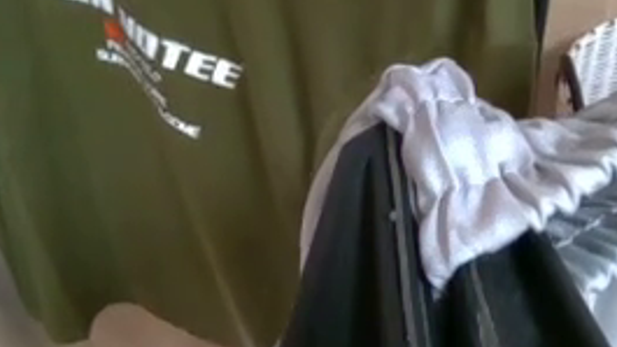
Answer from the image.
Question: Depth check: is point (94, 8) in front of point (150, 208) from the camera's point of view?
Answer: Yes

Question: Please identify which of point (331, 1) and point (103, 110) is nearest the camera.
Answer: Point (331, 1)

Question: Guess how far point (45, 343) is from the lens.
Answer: Around 0.778 metres

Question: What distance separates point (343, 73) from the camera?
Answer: Around 0.395 metres

